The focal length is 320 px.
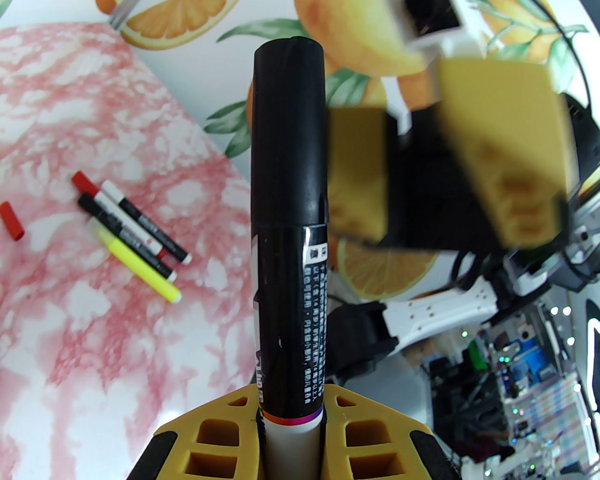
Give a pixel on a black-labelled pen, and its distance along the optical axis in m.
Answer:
(291, 319), 0.057 m

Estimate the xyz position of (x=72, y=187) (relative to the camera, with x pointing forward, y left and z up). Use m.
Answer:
(0.287, 0.246, 0.061)

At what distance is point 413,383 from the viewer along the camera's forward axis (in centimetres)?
73.0

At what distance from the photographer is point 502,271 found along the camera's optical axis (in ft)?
1.305

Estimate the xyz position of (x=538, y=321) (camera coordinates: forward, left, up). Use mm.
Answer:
(524, -563, -182)

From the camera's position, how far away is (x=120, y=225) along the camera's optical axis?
0.308 meters

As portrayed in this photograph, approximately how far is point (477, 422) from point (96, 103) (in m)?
3.474

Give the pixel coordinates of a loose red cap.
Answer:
(11, 220)

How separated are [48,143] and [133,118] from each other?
0.574 feet

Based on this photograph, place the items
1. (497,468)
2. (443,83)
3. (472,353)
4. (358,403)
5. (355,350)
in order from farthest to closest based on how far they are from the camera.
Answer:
(472,353), (497,468), (355,350), (358,403), (443,83)

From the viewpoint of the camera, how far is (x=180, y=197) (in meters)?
0.431

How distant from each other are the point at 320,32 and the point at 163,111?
322mm

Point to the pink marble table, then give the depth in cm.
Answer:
(70, 328), 21.8 cm

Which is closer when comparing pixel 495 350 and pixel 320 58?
pixel 320 58

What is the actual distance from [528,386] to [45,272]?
352.5 centimetres

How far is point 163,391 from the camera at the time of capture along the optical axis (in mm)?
262

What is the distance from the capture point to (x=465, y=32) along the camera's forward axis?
0.101m

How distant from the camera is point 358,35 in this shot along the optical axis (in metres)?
0.472

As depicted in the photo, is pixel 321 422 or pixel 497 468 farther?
pixel 497 468

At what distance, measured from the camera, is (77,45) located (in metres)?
0.375
